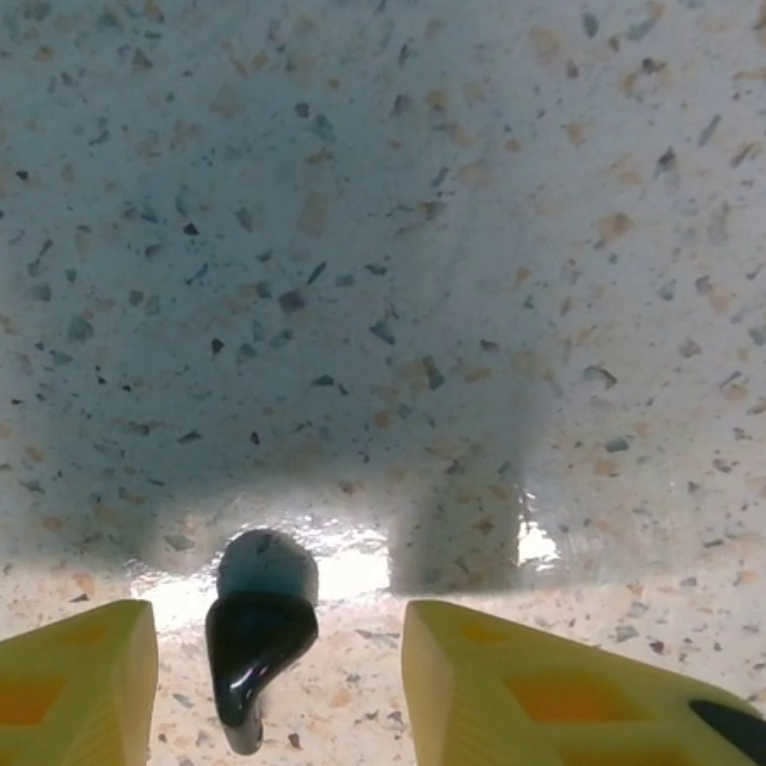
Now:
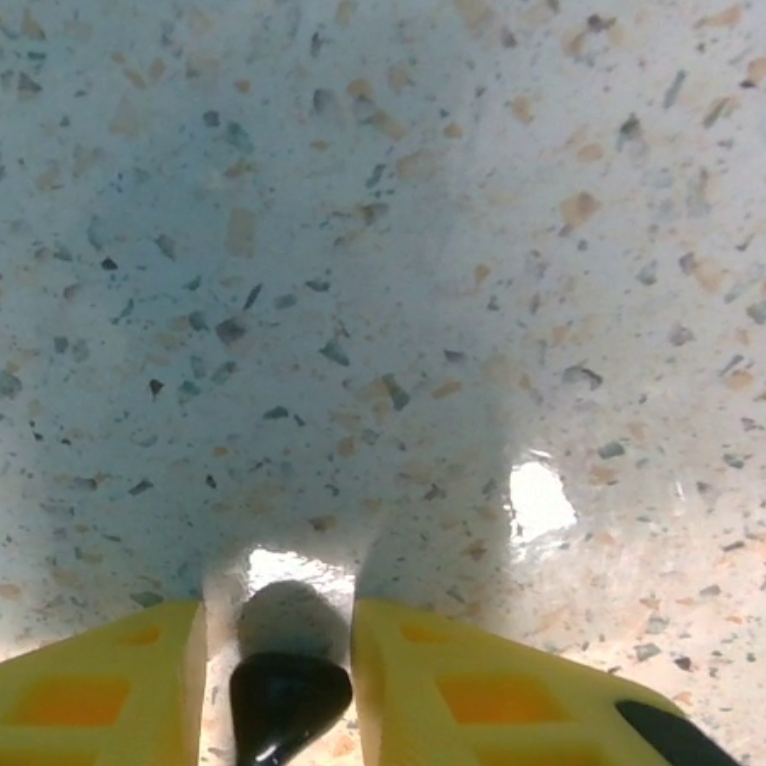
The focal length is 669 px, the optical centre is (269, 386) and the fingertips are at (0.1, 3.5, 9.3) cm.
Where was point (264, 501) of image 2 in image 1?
[301, 461]
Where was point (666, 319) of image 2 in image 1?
[678, 332]
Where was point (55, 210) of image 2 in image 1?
[149, 175]
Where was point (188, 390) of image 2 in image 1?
[246, 352]
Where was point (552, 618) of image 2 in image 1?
[545, 595]
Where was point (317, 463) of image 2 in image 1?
[353, 431]
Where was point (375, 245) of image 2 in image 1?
[431, 239]
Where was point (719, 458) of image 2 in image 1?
[710, 462]
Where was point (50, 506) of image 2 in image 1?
[103, 447]
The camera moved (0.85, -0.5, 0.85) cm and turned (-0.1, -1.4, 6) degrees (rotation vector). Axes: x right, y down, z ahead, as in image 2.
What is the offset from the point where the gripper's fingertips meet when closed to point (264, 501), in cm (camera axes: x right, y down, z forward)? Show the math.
In image 1: (301, 461)
Lens distortion: small
Without the rotation = (301, 461) rotated by (0.1, 1.4, -6) degrees = (325, 455)
Parallax in x = 325 − 264 = 61 px
Pixels from centre = 325 − 269 = 56 px
Depth = (focal length × move right − pixels from centre × move ahead) ÷ parallax = (669 × 0.85 − 56 × 0.85) ÷ 61 = (568.65 − 47.6) ÷ 61 = 521.05 ÷ 61 = 8.5 cm
Right of the camera = (x − centre x) × depth ÷ focal length = (264 − 269) × 8.5 ÷ 669 = -0.1 cm
Down from the camera = (y − centre y) × depth ÷ focal length = (501 − 386) × 8.5 ÷ 669 = 1.5 cm
Offset = (right, down, depth) − fingertips = (-0.1, 1.5, 8.5) − (0.1, 3.5, 9.3) = (-0.2, -2.0, -0.8) cm
Is that point where the fingertips would close? no
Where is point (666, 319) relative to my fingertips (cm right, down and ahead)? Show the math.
In image 1: (678, 332)
Lens distortion: small
Without the rotation = (678, 332) rotated by (0.1, 1.4, -6) degrees = (693, 286)
Parallax in y = 286 − 319 = -33 px
Pixels from centre = 286 − 386 = -100 px
Depth = (focal length × move down − pixels from centre × move ahead) ÷ parallax = (669 × (-0.5) − (-100) × 0.85) ÷ (-33) = (-334.5 − (-85)) ÷ (-33) = -249.5 ÷ (-33) = 7.6 cm
Right of the camera = (x − centre x) × depth ÷ focal length = (666 − 269) × 7.6 ÷ 669 = 4.5 cm
Down from the camera = (y − centre y) × depth ÷ focal length = (319 − 386) × 7.6 ÷ 669 = -0.8 cm
Offset = (right, down, depth) − fingertips = (4.5, -0.8, 7.6) − (0.1, 3.5, 9.3) = (4.4, -4.3, -1.7) cm
Is that point where the fingertips would close? no
